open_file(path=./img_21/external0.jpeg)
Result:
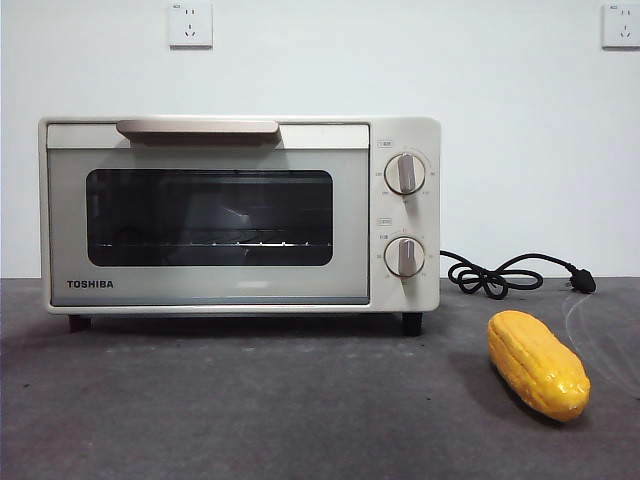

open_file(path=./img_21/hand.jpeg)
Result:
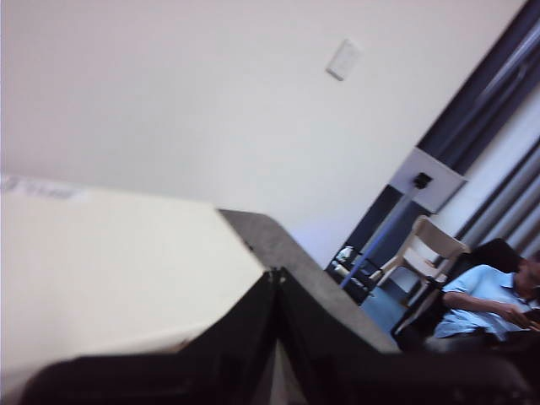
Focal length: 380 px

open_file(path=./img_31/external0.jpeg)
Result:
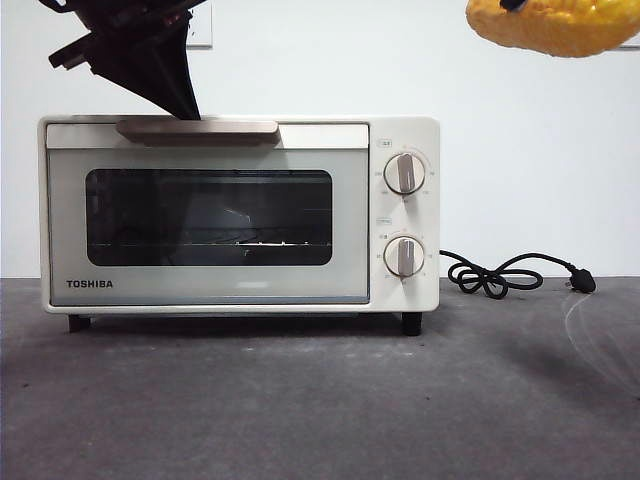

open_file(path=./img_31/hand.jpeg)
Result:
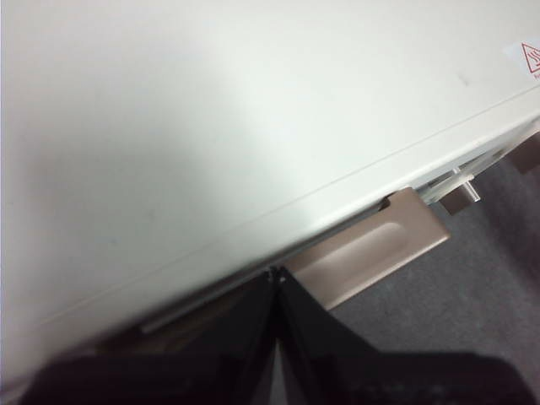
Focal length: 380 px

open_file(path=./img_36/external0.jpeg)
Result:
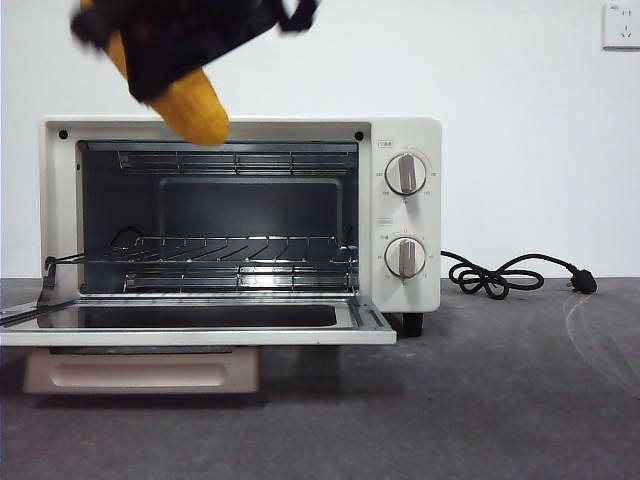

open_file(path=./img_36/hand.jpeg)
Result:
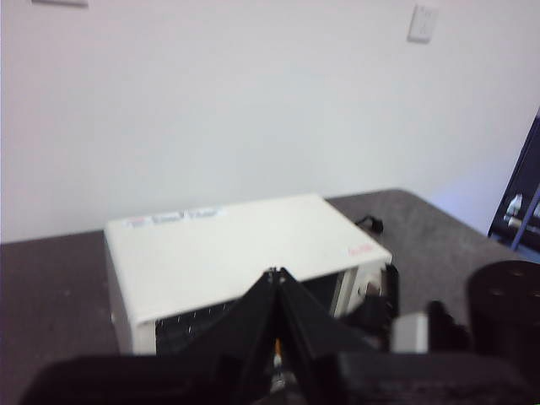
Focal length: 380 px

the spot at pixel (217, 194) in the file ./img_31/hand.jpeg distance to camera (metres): 0.14
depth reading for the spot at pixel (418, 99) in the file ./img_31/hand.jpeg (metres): 0.17
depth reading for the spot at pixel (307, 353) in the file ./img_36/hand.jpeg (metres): 0.08
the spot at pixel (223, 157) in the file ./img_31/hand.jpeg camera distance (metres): 0.15
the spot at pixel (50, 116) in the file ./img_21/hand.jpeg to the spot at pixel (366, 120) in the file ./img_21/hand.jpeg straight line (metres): 0.89
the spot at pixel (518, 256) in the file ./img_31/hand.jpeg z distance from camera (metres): 0.38
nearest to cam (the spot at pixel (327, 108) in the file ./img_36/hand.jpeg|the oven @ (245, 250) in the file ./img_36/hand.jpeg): oven @ (245, 250) in the file ./img_36/hand.jpeg
